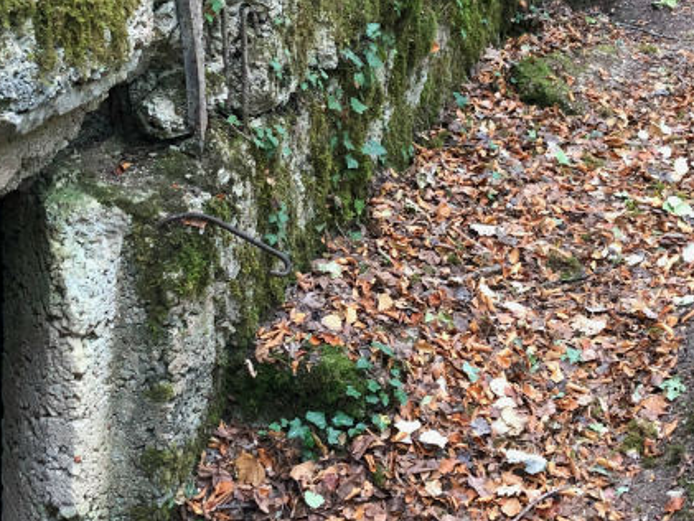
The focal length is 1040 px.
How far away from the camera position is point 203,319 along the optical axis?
481 centimetres

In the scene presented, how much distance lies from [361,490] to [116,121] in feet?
6.74

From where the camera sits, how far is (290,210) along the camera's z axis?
552 centimetres

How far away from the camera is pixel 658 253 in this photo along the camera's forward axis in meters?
6.40

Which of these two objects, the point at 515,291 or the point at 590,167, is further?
the point at 590,167

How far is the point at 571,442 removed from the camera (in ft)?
16.9

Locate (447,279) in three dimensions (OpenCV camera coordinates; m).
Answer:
(0.56, 0.10, 5.95)

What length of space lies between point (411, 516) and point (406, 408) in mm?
562

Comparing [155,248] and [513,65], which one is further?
[513,65]

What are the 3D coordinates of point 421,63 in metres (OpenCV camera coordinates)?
(0.49, -1.31, 6.90)

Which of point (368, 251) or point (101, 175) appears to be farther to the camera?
point (368, 251)

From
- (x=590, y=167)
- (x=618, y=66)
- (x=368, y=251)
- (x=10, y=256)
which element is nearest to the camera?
(x=10, y=256)

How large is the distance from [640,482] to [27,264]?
2927mm

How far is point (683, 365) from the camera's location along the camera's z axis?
5.44 metres

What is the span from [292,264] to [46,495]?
167cm

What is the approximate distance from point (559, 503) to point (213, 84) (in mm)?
2537

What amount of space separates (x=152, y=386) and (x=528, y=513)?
5.88ft

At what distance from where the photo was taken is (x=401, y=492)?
16.1 feet

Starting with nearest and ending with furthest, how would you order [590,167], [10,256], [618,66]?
[10,256], [590,167], [618,66]

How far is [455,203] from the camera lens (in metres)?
6.60

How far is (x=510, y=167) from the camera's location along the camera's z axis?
7112 millimetres

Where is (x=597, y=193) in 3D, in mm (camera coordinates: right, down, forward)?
(1656, -451, 7009)

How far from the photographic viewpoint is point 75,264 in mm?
4402
